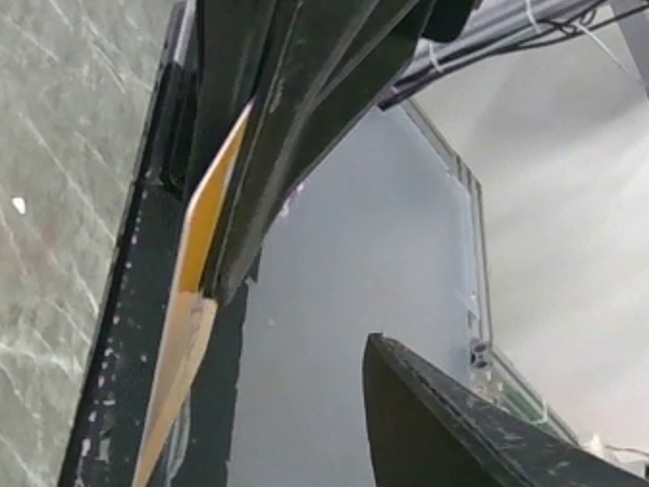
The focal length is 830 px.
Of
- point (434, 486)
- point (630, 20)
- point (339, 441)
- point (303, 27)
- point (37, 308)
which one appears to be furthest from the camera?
point (630, 20)

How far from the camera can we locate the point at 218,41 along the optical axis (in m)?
0.14

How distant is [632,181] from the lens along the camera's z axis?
1449mm

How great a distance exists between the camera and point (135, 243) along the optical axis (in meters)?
0.53

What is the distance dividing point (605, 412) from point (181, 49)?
1.88 meters

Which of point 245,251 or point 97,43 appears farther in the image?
point 97,43

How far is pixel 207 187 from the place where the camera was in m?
0.15

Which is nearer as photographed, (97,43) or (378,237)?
(97,43)

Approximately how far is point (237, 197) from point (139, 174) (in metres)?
0.43

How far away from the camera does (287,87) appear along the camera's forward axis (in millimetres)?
142

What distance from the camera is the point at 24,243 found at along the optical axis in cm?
44.7

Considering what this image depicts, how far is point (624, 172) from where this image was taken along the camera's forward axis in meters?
1.43

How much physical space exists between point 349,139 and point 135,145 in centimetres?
34.4

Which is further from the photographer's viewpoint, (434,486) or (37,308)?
(37,308)

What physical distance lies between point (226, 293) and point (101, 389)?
33.3 cm

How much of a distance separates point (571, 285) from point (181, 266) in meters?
1.64

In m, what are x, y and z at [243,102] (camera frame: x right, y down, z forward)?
(-0.015, -0.025, 0.145)

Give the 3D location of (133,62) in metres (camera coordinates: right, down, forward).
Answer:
(-0.139, -0.131, 0.591)

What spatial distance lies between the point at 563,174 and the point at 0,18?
111.1 cm

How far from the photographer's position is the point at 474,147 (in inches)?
53.82

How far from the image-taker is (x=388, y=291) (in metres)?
0.83

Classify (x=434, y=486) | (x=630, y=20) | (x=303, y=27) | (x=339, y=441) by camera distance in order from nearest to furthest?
(x=434, y=486) < (x=303, y=27) < (x=339, y=441) < (x=630, y=20)

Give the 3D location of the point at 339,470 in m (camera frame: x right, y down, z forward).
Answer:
(0.009, 0.177, 0.654)
